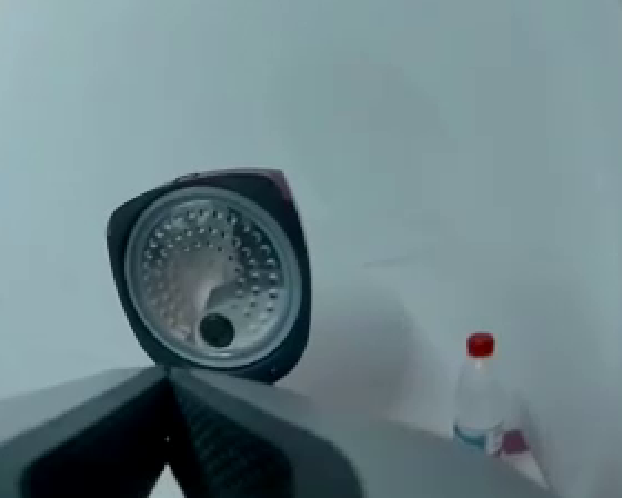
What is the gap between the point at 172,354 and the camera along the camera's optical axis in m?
0.42

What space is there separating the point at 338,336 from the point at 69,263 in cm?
60.4

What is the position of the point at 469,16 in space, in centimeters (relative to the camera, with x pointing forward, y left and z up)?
(48.3, -27.9, 34.7)

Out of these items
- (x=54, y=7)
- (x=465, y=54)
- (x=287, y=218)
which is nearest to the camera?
(x=287, y=218)

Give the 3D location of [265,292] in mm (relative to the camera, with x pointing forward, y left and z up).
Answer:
(398, 51, -51)

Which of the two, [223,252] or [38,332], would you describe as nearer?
[223,252]

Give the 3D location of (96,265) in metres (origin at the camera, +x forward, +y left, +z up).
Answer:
(0.629, 0.457, -0.047)

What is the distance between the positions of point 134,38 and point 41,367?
0.89 meters

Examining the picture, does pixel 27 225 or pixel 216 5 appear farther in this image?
pixel 27 225

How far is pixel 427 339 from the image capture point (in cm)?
55.1

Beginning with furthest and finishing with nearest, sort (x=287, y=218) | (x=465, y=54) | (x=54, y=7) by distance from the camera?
(x=54, y=7)
(x=465, y=54)
(x=287, y=218)

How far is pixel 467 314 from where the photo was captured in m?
0.54

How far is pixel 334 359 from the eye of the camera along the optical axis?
1.888ft

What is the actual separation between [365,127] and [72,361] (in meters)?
0.82

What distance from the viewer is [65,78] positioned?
23.13 inches

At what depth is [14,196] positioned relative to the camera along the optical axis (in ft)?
2.14

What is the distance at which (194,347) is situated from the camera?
423mm

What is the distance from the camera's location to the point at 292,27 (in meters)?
0.52

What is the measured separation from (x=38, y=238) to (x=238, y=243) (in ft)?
2.10

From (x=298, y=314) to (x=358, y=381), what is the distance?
254 mm

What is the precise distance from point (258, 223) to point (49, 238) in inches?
24.47

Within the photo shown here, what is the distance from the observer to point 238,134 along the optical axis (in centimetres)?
55.5

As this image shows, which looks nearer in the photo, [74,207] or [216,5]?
[216,5]
